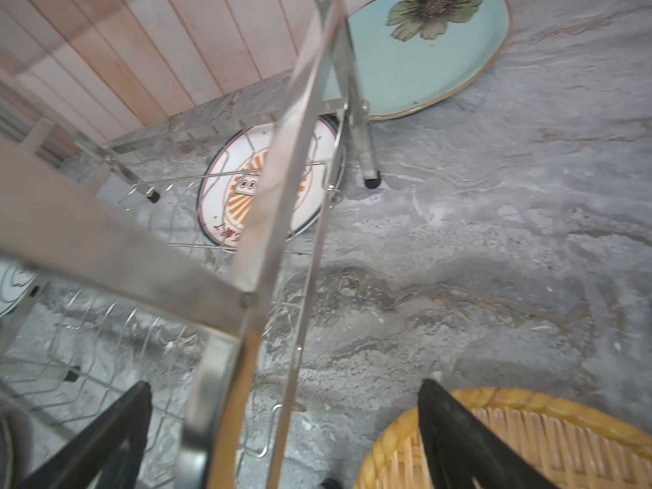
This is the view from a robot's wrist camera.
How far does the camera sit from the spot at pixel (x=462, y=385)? 187 mm
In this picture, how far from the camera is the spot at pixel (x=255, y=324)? 81 mm
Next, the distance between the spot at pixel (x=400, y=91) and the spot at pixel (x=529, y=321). 235 mm
